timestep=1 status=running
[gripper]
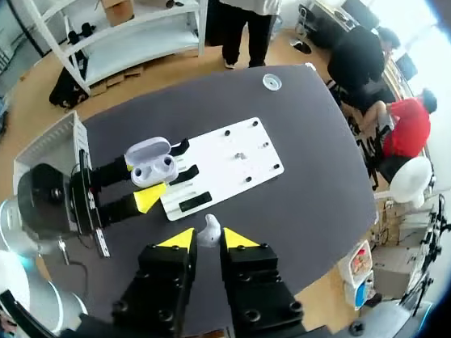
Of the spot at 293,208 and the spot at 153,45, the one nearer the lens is the spot at 293,208.
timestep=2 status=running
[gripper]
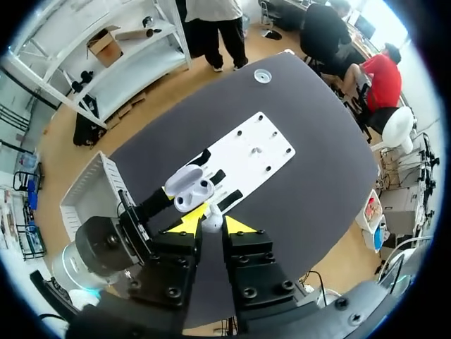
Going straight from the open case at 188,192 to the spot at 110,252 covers 11.7 cm.
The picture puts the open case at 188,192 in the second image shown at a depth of 16.4 cm.
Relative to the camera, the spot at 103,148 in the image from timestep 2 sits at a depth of 123.6 cm.
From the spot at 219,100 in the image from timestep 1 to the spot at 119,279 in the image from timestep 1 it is 53.5 cm.
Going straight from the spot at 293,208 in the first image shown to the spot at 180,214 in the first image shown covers 27.5 cm.
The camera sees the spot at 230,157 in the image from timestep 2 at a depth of 38.3 cm.
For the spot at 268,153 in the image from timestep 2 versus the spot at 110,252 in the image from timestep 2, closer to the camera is the spot at 110,252 in the image from timestep 2.
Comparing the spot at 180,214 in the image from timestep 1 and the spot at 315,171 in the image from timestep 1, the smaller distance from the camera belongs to the spot at 180,214 in the image from timestep 1.
